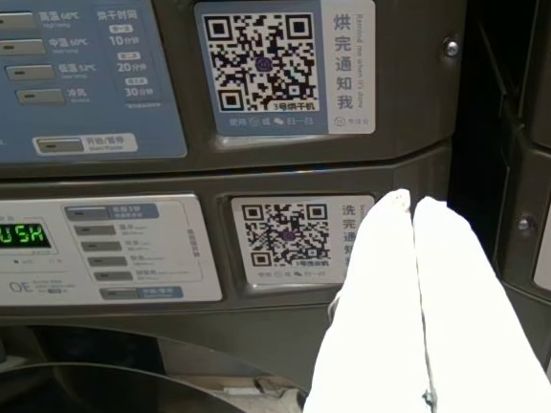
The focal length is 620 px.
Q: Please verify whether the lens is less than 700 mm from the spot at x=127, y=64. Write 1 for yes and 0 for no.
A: 1
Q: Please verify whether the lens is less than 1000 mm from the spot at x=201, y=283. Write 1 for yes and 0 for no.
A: 1
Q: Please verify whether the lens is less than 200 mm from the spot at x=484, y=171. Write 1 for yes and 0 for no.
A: 0
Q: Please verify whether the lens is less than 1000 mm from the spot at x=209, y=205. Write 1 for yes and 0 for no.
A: 1
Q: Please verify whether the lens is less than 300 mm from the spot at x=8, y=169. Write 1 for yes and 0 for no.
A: 0
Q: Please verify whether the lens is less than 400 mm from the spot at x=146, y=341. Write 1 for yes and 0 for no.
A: 0
